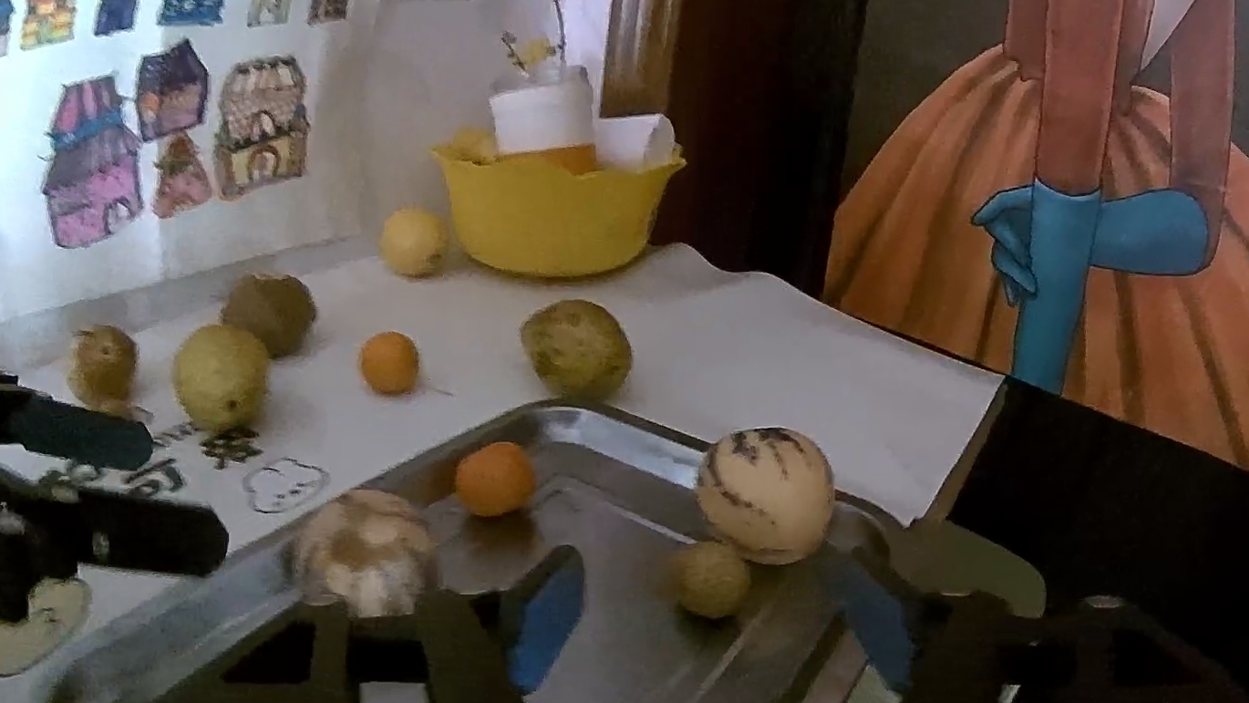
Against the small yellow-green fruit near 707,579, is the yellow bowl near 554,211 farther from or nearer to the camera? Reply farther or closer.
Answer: farther
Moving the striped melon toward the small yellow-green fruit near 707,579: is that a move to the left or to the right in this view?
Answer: right
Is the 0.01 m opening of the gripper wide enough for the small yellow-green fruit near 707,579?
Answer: No.
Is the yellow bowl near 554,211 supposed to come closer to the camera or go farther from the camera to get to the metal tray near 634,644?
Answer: closer
